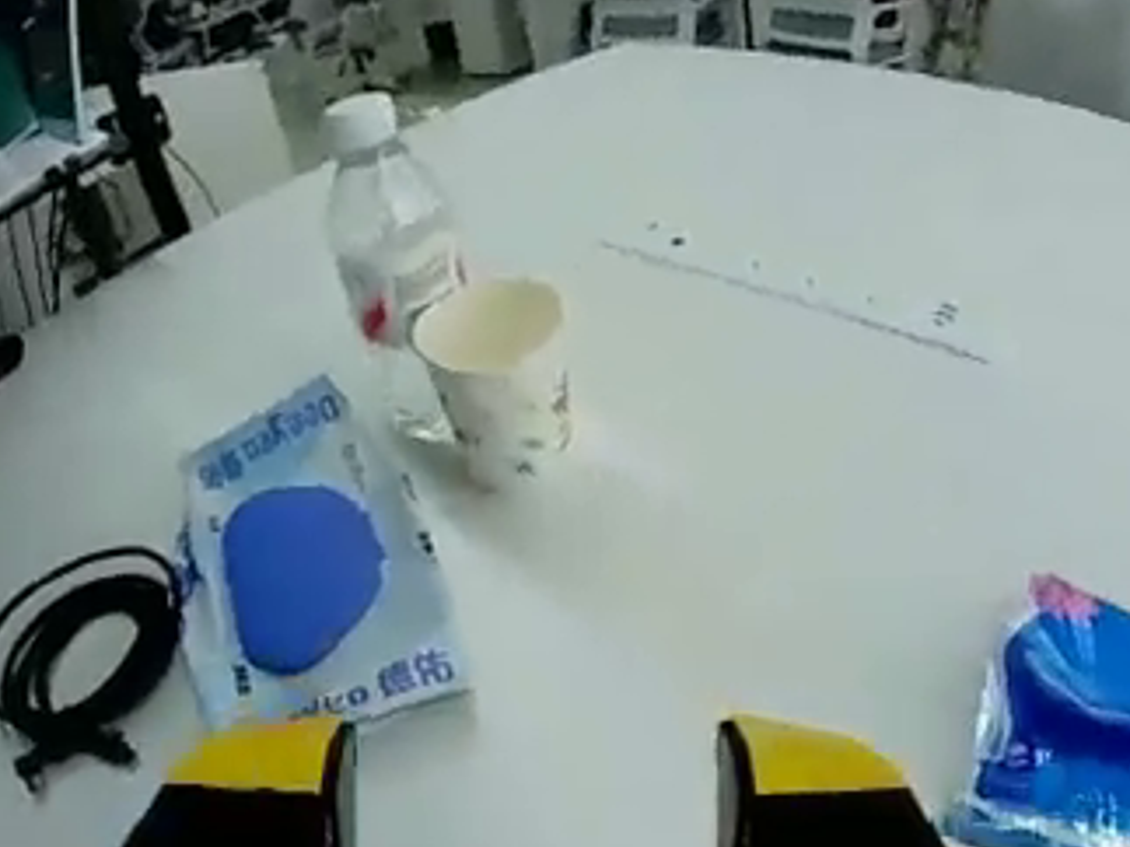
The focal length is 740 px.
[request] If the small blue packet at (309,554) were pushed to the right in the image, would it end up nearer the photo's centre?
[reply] Yes.
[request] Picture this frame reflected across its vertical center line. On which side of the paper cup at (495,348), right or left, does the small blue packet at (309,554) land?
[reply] Right.
